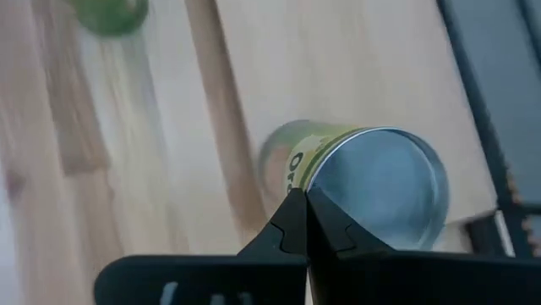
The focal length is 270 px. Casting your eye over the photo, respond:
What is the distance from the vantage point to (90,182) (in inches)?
9.15

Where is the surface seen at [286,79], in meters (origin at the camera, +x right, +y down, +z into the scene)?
(0.011, -0.061, 0.222)

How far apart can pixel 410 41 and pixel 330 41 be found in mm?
76

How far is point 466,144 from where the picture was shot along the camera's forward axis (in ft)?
0.790

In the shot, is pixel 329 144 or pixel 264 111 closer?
pixel 329 144

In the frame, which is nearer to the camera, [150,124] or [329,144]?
[329,144]

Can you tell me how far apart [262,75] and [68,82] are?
6.84 inches

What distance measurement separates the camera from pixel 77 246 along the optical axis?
0.225 m

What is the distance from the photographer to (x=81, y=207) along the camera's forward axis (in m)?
0.229

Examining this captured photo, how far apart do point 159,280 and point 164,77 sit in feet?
0.818

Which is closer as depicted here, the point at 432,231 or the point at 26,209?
the point at 432,231

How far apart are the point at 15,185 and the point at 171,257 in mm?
274

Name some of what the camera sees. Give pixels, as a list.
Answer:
- black rail (472, 93)

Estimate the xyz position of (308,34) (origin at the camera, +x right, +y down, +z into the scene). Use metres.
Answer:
(0.029, -0.101, 0.230)

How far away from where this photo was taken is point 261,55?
221mm

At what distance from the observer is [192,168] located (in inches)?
9.71

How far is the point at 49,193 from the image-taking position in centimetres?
22.7

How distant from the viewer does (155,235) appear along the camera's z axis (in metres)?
0.235
